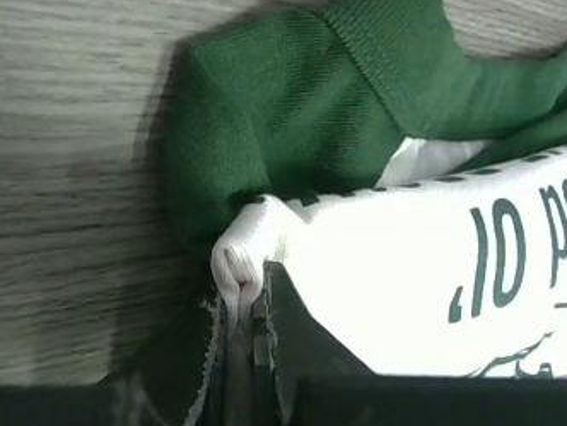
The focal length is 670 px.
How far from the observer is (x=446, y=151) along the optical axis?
20.2cm

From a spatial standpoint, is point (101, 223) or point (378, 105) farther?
point (378, 105)

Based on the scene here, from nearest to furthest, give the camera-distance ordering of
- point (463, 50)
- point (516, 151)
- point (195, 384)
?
point (195, 384) → point (463, 50) → point (516, 151)

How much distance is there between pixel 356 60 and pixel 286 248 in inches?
1.79

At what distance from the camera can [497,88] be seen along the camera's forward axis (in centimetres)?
21.0

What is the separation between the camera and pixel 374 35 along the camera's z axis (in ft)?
0.496

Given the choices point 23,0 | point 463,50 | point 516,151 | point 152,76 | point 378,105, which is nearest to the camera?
point 23,0

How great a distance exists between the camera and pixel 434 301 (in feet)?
0.577

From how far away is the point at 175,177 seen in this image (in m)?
0.135

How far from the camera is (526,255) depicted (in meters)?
0.199

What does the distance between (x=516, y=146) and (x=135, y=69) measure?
14.5 centimetres

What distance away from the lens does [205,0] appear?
130mm

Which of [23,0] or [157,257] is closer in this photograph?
[23,0]

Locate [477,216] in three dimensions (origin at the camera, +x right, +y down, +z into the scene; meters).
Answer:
(0.052, 0.001, 0.183)

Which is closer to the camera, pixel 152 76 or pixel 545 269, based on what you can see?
pixel 152 76

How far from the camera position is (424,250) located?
170mm

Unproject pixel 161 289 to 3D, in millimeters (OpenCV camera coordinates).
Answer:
(-27, 17, 150)

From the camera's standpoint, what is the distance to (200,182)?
0.443 ft

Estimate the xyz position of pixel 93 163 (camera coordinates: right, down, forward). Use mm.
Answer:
(-36, -9, 127)

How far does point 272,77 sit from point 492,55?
0.327 ft

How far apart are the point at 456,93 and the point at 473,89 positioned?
0.013 metres

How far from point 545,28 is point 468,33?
0.156 ft

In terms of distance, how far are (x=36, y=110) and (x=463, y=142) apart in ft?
0.449
